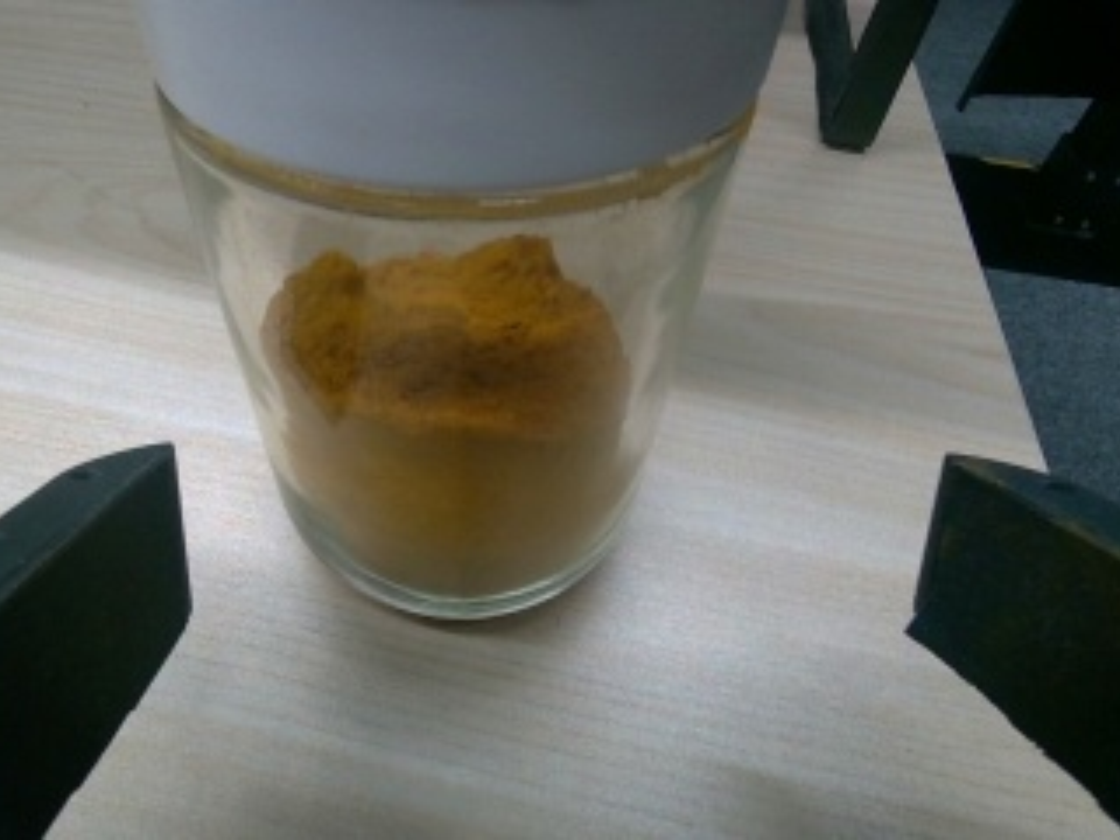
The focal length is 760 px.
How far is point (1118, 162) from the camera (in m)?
1.17
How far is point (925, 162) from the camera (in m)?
0.22
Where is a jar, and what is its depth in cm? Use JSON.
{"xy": [456, 159], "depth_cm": 5.6}
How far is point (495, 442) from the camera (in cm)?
8.2
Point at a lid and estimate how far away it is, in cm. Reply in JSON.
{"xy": [404, 96], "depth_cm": 5.3}
